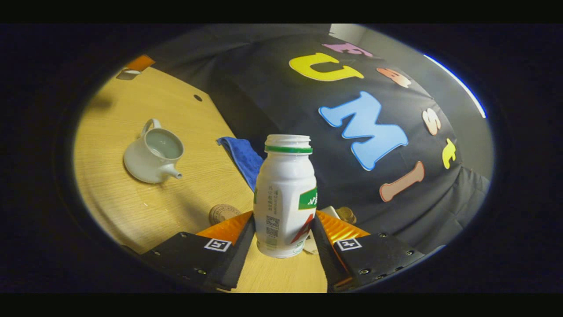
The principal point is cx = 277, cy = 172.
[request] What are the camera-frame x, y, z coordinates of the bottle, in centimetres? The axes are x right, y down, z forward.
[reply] [0.6, 0.7, 10.1]
